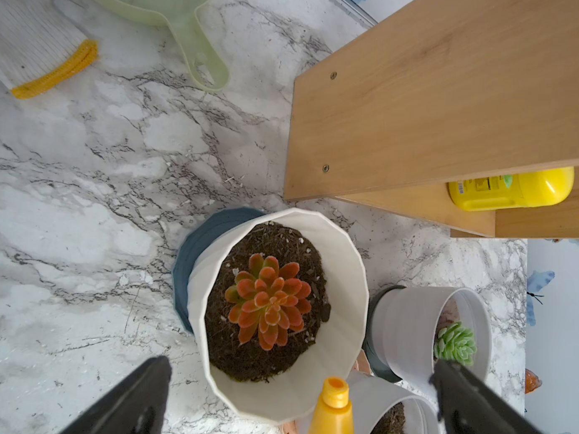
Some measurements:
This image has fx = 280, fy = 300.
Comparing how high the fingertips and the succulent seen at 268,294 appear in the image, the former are lower.
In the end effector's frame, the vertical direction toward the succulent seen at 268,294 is down.
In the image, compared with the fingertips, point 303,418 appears lower.
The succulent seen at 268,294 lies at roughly 21.3 cm from the camera.
